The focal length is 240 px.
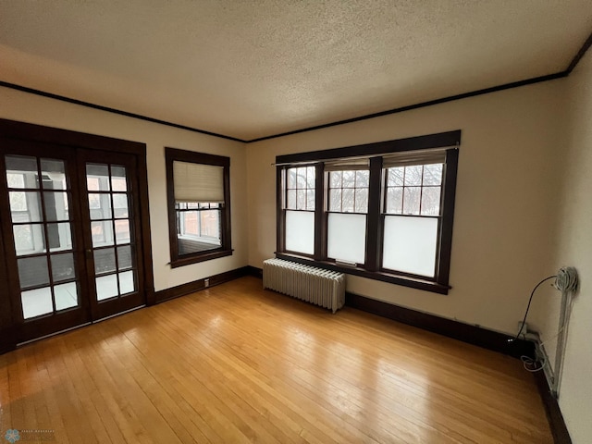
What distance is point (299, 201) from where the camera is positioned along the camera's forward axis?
13.5 feet

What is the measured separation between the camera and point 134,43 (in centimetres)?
171

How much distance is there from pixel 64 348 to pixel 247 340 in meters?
1.92

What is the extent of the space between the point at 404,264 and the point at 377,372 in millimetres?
1398

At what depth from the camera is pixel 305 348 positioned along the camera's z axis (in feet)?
8.46

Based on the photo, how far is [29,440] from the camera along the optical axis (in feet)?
5.09

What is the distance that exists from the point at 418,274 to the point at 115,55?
373 cm

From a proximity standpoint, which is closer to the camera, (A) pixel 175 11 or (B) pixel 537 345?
(A) pixel 175 11

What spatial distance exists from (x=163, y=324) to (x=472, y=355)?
3559 mm

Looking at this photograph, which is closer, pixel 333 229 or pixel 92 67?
pixel 92 67

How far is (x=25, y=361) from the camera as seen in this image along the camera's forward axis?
2.32 metres

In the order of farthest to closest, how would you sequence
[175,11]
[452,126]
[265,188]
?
[265,188]
[452,126]
[175,11]

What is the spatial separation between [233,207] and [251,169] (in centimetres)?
83

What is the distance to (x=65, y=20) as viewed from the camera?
1490mm

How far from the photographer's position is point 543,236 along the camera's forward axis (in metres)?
2.25

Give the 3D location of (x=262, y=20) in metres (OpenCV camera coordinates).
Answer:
(-0.21, -1.26, 1.49)

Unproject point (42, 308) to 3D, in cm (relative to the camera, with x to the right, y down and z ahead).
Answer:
(-287, 98, 269)

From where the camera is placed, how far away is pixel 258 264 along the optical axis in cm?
483

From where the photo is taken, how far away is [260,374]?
2188mm

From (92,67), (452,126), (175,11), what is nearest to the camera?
(175,11)

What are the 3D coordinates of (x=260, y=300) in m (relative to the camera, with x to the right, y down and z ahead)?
(-0.57, 1.24, 3.79)

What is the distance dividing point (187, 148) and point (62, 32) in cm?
221

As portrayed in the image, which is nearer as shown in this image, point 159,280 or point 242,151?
point 159,280
